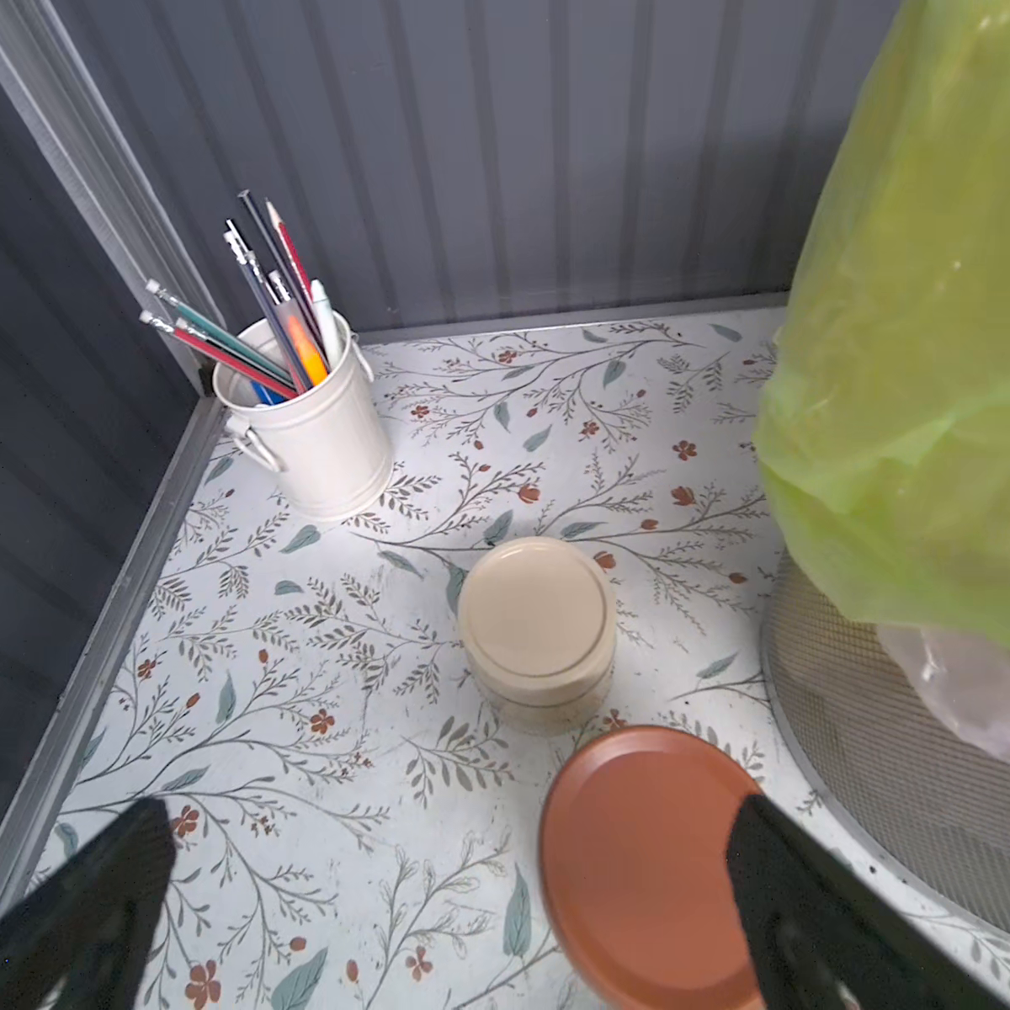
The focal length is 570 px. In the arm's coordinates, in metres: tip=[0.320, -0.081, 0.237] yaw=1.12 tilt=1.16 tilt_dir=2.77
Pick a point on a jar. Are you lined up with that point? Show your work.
Jar: at (539, 624)
Spot straight below the gripper: (530, 935)
Gap right in the picture ≈ 0.020 m
Gap up in the picture ≈ 0.112 m
Picture right, in the arm's axes = (cos(yaw), sin(yaw)) = (cos(1.12), sin(1.12)) = (0.436, 0.900)
Picture up, in the arm's axes = (-sin(yaw), cos(yaw)) = (-0.900, 0.436)
Move = gap right · picture right + gap up · picture up = 0.020 · (0.436, 0.900) + 0.112 · (-0.900, 0.436) = (-0.092, 0.067) m
Goal = tip + move = (0.320, -0.081) + (-0.092, 0.067) = (0.228, -0.014) m
Distance to move = √((-0.092)² + 0.067²) = 0.114 m
Lined up (within 0.02 m)? 0.114 ≥ 0.02, so no
